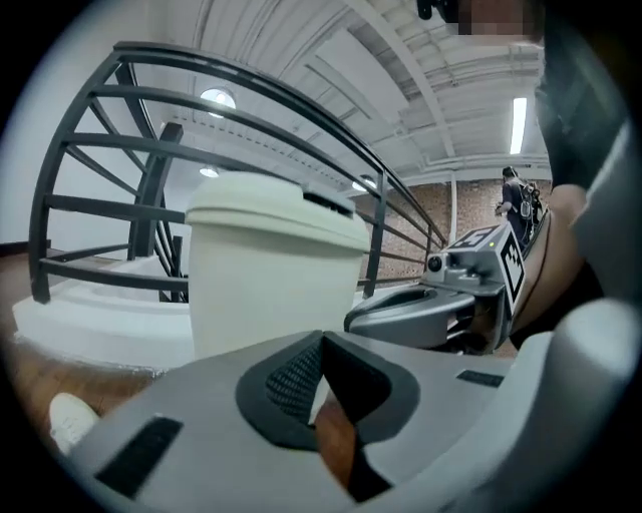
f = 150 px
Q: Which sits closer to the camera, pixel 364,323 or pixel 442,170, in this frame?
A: Should be pixel 364,323.
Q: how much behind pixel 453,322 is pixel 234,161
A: Around 11.3in deeper.
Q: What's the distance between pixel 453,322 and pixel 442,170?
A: Just about 185.1in.
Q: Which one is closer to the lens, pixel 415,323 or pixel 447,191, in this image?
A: The closer one is pixel 415,323.
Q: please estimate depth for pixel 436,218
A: Estimated at 129.9in.
